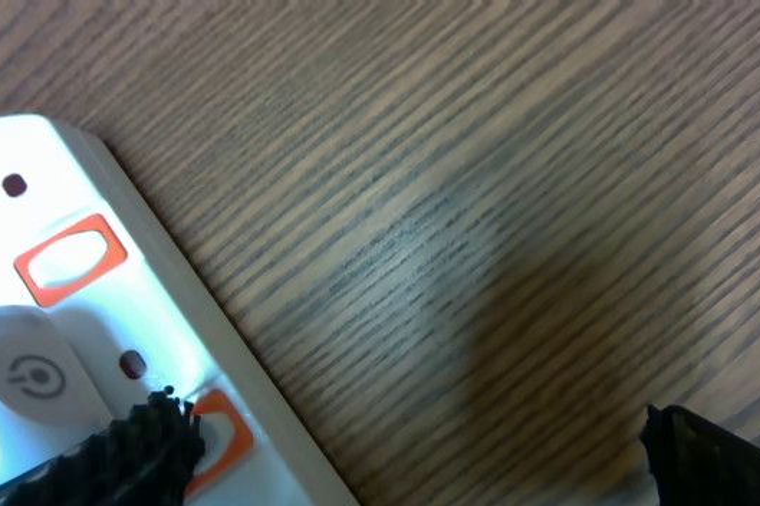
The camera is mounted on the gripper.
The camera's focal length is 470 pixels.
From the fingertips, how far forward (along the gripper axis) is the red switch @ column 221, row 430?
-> 6 millimeters
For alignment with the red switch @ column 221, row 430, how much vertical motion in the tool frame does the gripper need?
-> down 7 millimeters
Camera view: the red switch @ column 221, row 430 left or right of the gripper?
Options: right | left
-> left
